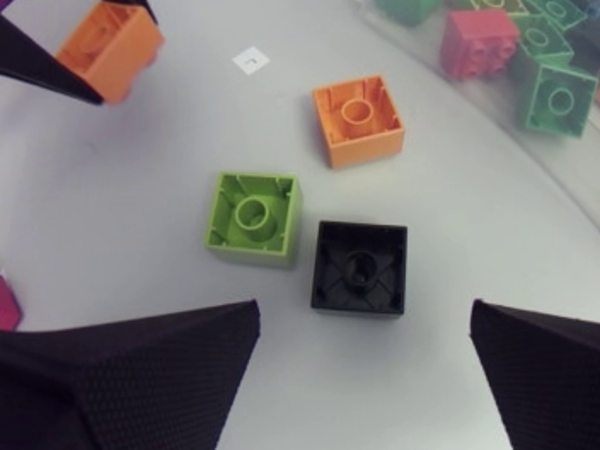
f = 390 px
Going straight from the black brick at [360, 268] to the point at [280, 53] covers thirteen centimetres.
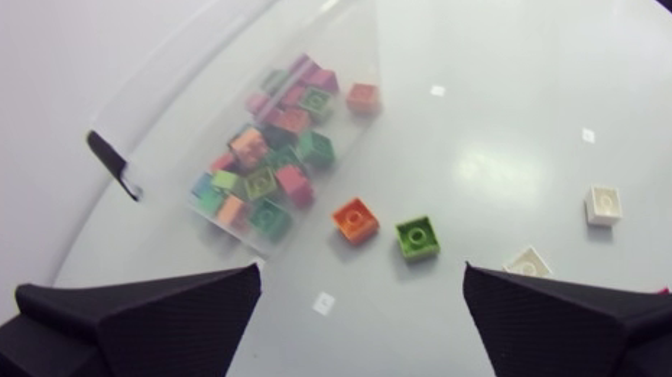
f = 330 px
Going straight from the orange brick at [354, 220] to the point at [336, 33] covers seventeen centimetres.
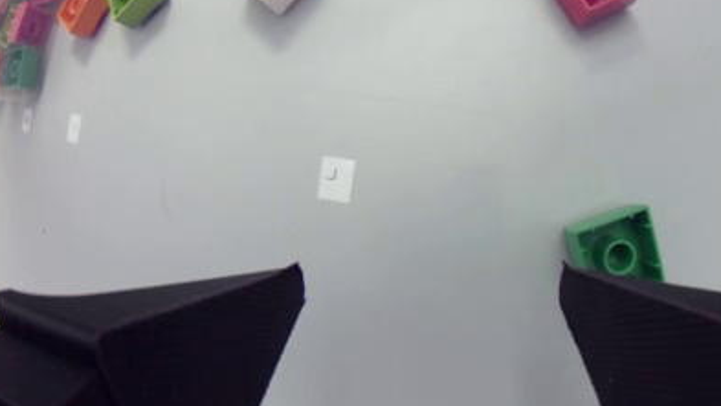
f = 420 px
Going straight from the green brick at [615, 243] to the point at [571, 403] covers eight centimetres.
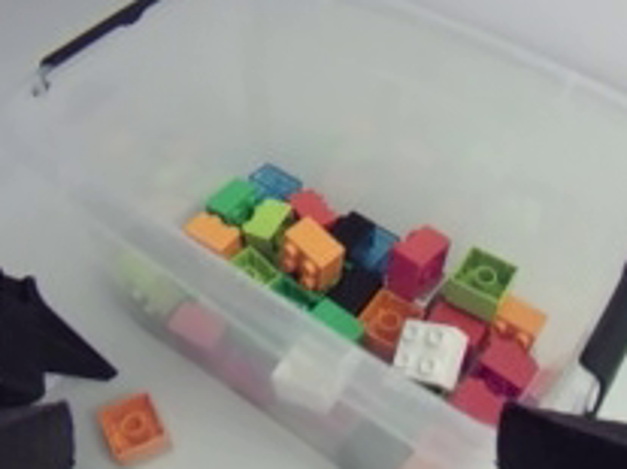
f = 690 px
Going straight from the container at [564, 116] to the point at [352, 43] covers twelve centimetres.
